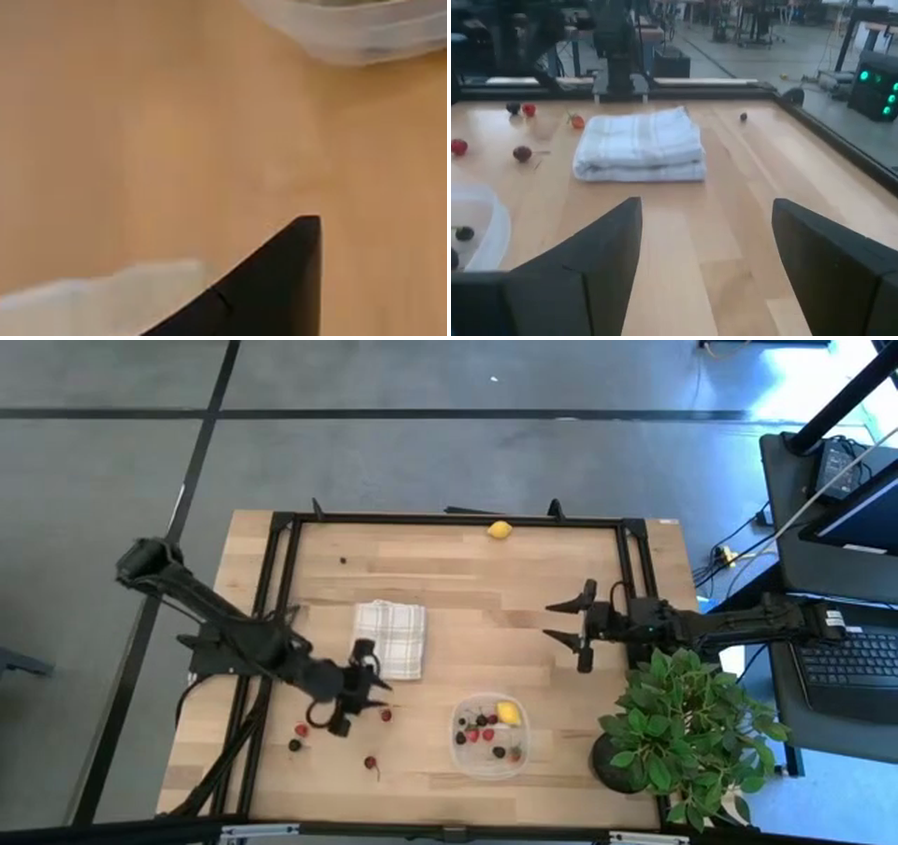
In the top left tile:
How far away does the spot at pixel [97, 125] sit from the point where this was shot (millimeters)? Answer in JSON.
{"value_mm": 314}

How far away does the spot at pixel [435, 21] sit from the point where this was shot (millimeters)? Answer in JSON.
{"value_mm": 244}

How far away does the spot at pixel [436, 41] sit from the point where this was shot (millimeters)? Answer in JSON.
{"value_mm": 262}

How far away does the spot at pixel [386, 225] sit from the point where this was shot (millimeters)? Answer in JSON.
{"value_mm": 246}

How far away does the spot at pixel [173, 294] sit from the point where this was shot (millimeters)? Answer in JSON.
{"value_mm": 219}

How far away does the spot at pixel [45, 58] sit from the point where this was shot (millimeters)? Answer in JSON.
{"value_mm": 346}

